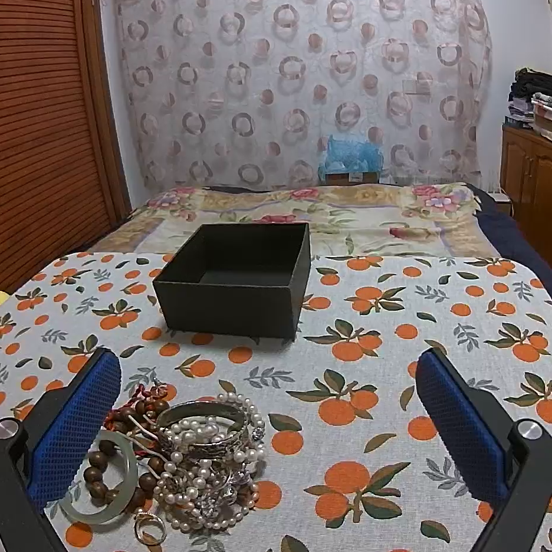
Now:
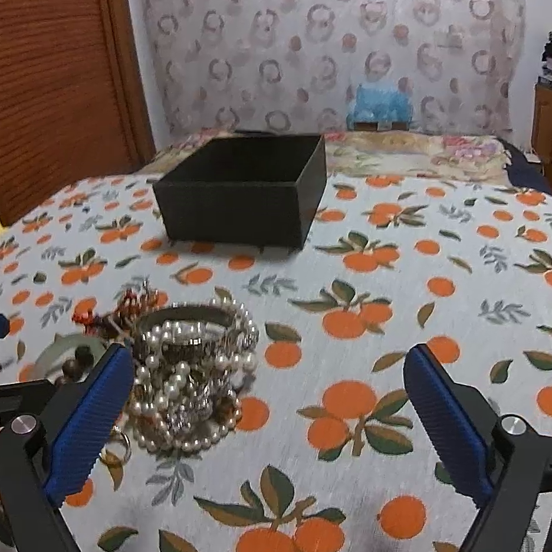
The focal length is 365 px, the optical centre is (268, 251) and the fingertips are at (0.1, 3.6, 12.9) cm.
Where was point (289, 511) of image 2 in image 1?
out of view
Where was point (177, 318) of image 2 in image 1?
[191, 414]
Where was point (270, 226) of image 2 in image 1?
[265, 322]
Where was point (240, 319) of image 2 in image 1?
[246, 411]
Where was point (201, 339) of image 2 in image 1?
[219, 437]
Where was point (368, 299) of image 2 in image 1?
[356, 387]
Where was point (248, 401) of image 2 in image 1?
[263, 484]
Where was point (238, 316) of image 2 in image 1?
[244, 409]
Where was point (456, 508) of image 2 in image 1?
out of view
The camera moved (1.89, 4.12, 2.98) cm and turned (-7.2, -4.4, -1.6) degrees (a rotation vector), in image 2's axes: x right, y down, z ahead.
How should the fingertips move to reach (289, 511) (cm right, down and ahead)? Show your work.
Match in image 1: out of view, so can't triangulate
Estimated depth ≈ 12.8 cm
Right of the camera ≈ 0.9 cm
Down from the camera ≈ 11.2 cm
Offset = (right, down, depth) - fingertips = (0.9, 11.2, 12.8) - (0.1, 3.6, 12.9) = (0.8, 7.6, -0.1) cm
Would closing now pinch that exact spot? no
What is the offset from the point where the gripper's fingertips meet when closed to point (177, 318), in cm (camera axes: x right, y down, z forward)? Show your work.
Match in image 1: (191, 414)
Lens distortion: too large to triangulate
Estimated depth ≈ 21.9 cm
Right of the camera ≈ -5.7 cm
Down from the camera ≈ 4.2 cm
Offset = (right, down, depth) - fingertips = (-5.7, 4.2, 21.9) - (0.1, 3.6, 12.9) = (-5.8, 0.6, 9.0) cm
Would closing now pinch that exact spot? no
